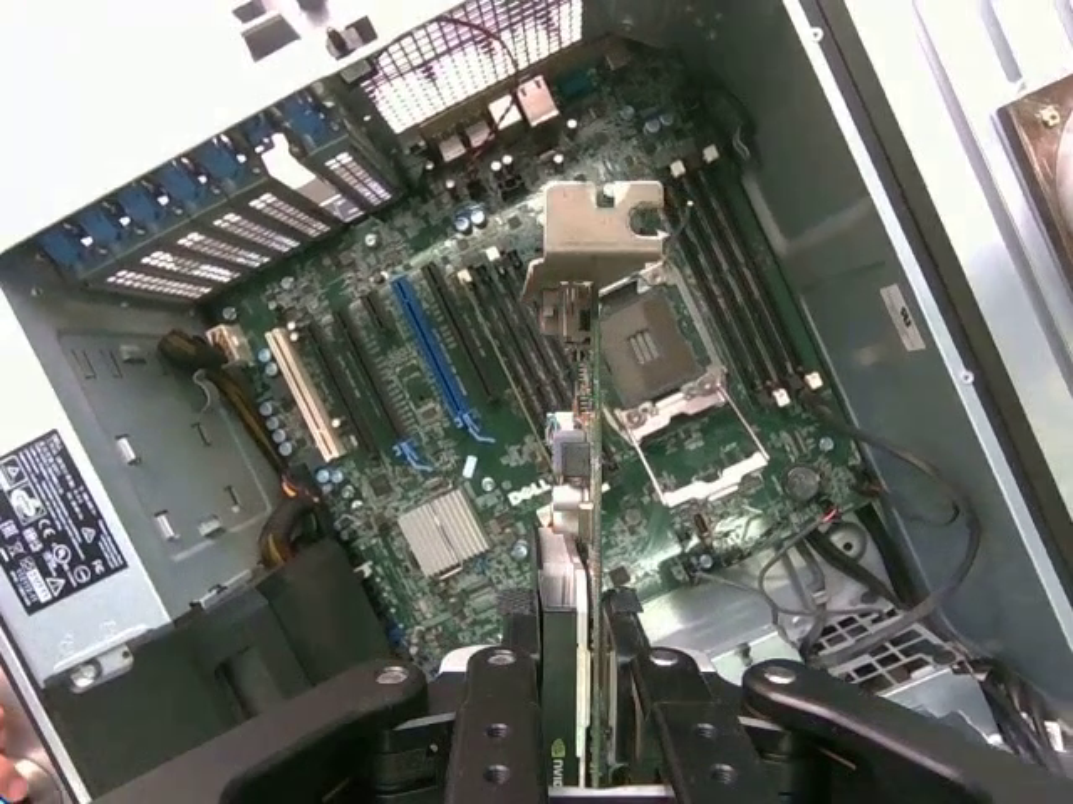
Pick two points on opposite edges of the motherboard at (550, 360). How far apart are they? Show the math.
Actual size ≈ 30.9 cm
Endpoints: (310, 473), (774, 255)
Apparent size = √((774 - 310)² + (473 - 255)²) = 513 px
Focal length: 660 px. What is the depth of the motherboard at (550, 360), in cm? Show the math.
Distance = focal length × actual size / apparent size = 660 × 30.9 / 513 = 39.8 cm
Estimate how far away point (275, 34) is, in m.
0.38
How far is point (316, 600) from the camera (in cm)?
33.7
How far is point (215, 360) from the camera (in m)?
0.36
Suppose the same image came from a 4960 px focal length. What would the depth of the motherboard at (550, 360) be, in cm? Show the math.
Distance = focal length × actual size / apparent size = 4960 × 30.9 / 513 = 298.8 cm
